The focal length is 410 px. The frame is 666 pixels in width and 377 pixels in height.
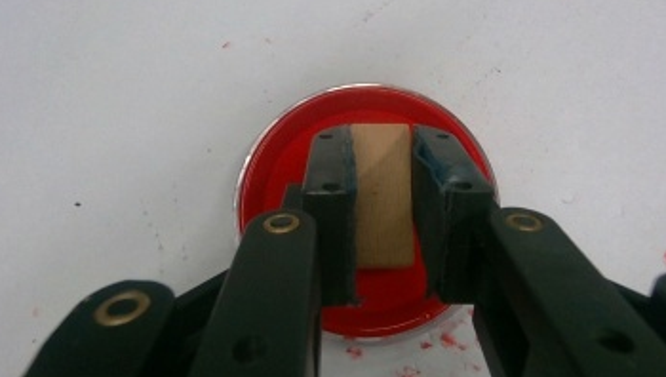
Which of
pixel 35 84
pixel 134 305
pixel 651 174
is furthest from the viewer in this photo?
pixel 35 84

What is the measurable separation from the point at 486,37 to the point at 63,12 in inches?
6.35

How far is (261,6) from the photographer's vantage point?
0.517ft

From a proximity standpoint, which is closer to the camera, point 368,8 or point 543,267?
point 543,267

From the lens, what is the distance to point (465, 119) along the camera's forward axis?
141mm

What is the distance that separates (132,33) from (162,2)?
0.017 metres

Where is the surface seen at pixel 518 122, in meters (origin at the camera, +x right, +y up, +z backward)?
(0.064, 0.023, -0.139)

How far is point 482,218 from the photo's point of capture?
8.0 centimetres

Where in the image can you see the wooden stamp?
(381,197)

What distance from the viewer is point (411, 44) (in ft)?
0.487

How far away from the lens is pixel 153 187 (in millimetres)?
145

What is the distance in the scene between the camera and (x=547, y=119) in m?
0.138

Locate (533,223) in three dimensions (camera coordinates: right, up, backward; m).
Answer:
(0.038, -0.007, -0.075)

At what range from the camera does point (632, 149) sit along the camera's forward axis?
0.133 meters

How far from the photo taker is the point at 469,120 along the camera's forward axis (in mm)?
140

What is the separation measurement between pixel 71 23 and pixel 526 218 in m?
0.176

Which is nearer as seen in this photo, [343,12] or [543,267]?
[543,267]

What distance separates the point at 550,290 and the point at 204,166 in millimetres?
118
